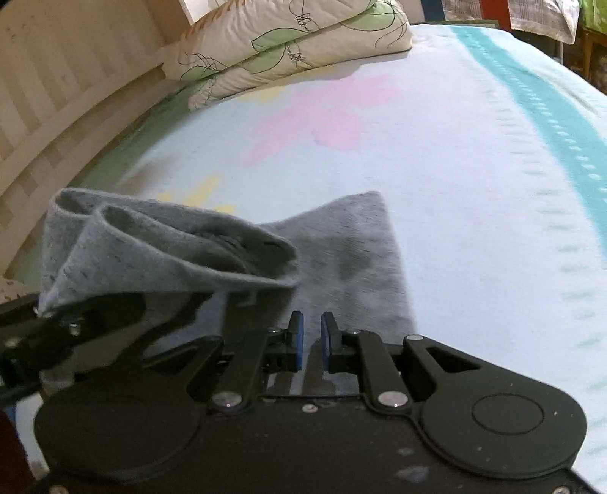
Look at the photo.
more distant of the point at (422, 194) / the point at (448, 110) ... point at (448, 110)
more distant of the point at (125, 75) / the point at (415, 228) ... point at (125, 75)
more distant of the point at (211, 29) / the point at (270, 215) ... point at (211, 29)
